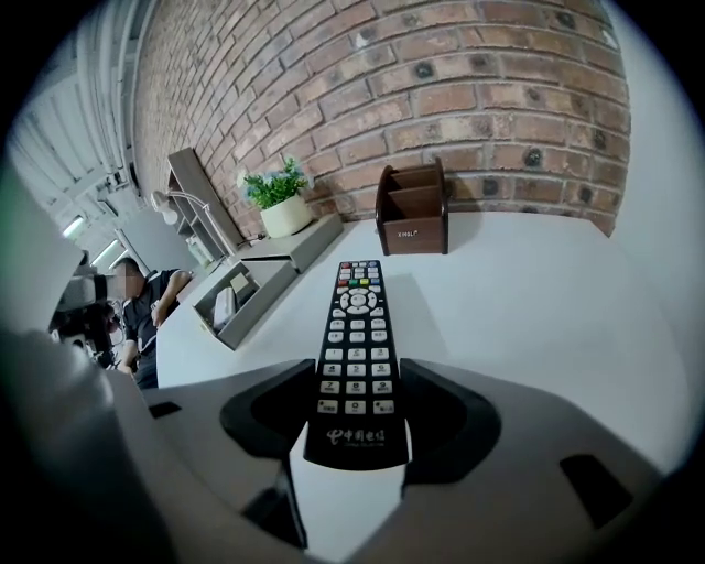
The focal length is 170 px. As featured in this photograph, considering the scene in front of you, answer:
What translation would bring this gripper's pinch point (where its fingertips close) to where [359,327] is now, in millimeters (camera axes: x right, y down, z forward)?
(9, -21, 6)

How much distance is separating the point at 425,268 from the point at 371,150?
28.8 cm

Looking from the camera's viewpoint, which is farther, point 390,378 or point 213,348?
point 213,348

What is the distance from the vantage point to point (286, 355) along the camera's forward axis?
0.605 ft

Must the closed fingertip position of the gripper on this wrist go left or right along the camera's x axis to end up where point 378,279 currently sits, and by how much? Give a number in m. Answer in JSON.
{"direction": "right", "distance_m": 0.025}

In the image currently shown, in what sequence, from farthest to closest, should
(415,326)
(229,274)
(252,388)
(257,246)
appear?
1. (257,246)
2. (229,274)
3. (415,326)
4. (252,388)

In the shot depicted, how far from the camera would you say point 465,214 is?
0.31 meters

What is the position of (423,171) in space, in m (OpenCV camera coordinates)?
(0.110, -0.183, 0.237)

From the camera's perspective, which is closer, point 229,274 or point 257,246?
point 229,274

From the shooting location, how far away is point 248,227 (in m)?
0.71

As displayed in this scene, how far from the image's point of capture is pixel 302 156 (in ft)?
1.23

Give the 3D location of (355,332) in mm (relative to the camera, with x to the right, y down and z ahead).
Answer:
(-1, 34, 111)

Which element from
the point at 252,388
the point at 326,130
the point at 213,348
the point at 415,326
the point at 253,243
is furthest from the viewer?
the point at 253,243

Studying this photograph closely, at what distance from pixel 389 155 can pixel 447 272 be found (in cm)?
28.0

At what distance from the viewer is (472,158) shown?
239mm

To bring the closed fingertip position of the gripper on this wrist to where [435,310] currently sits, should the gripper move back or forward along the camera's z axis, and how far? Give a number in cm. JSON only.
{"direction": "forward", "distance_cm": 6.7}

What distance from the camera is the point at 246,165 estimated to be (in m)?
0.46

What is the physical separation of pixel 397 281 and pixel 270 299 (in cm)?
21.2

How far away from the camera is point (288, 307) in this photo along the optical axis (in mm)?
254

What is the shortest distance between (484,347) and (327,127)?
487 millimetres

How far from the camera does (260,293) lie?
253 millimetres

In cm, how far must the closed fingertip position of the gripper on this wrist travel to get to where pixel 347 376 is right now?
1.4

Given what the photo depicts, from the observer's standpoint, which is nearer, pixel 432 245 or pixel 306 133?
pixel 432 245

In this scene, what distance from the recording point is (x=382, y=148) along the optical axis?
29.7 cm

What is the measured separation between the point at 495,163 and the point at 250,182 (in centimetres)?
48.5

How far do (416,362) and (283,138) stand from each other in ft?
1.84

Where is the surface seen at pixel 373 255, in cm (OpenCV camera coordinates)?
(3.0, -4.7, 29.3)
